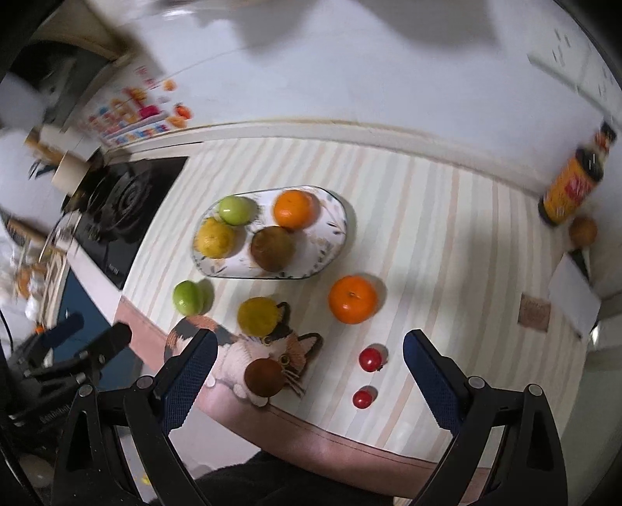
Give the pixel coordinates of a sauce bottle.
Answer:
(572, 187)

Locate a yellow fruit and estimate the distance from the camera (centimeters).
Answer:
[257,316], 30.2 centimeters

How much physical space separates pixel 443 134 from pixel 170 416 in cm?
46.2

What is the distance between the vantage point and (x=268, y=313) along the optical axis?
1.008ft

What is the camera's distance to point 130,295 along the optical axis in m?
0.44

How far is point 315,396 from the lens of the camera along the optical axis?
291 mm

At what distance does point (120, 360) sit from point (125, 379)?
0.16m

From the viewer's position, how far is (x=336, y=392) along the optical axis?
28.7cm

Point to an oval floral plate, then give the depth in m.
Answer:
(338, 241), 0.331 m

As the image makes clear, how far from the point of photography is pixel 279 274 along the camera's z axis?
0.34m

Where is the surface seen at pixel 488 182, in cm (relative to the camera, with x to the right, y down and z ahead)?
(32.0, -14.7, 32.3)

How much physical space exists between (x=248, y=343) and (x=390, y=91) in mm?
444

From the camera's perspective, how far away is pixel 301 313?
336mm

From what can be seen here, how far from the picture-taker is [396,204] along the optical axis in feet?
1.16

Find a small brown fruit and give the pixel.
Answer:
[582,232]

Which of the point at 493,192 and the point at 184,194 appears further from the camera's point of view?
the point at 184,194

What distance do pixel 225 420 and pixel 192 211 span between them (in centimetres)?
41.1

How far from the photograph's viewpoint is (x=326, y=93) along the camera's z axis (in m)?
0.33

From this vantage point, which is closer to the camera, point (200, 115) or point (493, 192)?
point (493, 192)

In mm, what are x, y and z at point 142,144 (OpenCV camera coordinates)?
(-625, -448, 655)

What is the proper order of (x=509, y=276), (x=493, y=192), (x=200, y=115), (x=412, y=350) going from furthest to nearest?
(x=200, y=115), (x=493, y=192), (x=509, y=276), (x=412, y=350)

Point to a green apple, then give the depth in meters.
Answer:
[189, 298], 0.342 meters
